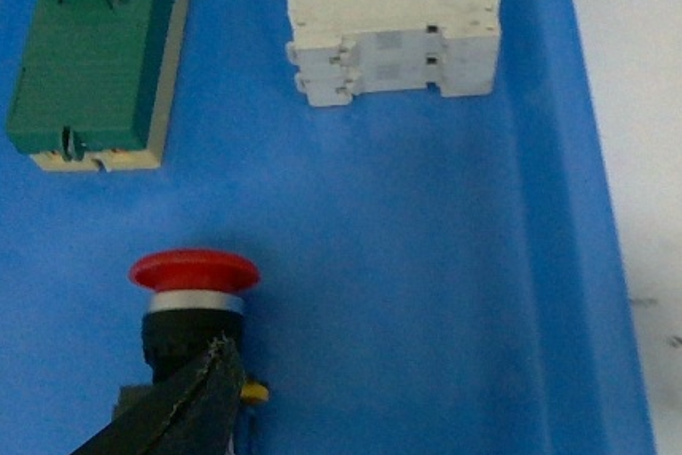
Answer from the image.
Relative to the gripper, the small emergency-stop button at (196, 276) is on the left.
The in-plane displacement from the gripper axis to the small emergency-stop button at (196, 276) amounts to 7.6 cm left and 3.8 cm down.
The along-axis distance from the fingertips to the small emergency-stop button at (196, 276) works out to 7.4 cm.
